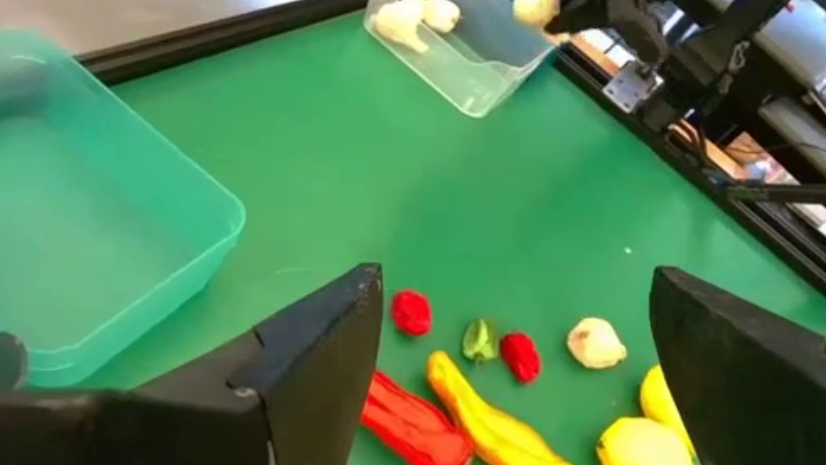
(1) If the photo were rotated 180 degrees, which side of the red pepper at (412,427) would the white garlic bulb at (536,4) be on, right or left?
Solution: Left.
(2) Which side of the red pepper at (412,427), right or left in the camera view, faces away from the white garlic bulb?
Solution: Left.
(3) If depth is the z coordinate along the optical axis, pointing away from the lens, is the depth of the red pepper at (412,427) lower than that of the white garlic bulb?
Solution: Yes.
